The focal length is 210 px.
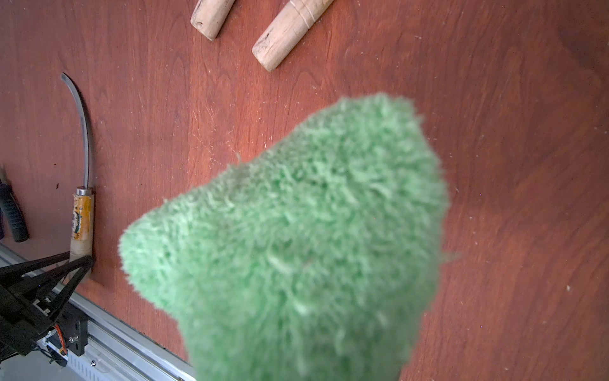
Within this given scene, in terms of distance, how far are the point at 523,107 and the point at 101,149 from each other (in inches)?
16.99

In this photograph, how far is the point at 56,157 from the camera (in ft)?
1.075

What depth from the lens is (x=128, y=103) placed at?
260 mm

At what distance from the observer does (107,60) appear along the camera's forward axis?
0.872 feet

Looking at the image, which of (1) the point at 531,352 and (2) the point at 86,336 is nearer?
(1) the point at 531,352

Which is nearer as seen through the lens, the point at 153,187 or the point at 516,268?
the point at 516,268

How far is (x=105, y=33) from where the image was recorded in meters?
0.262

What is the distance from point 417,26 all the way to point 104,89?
352 millimetres

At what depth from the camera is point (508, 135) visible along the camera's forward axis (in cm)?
14.1

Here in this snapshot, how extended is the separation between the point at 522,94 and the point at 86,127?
45.6 cm

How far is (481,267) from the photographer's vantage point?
15.3 centimetres

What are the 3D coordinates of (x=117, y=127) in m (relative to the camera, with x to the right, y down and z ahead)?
(-0.223, -0.070, 0.272)

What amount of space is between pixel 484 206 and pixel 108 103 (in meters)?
0.405

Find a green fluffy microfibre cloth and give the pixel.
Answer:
(297,230)

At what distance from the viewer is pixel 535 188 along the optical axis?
0.455 feet

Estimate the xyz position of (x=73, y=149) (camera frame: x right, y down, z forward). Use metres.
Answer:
(-0.321, -0.051, 0.311)

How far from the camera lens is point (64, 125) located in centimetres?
31.3
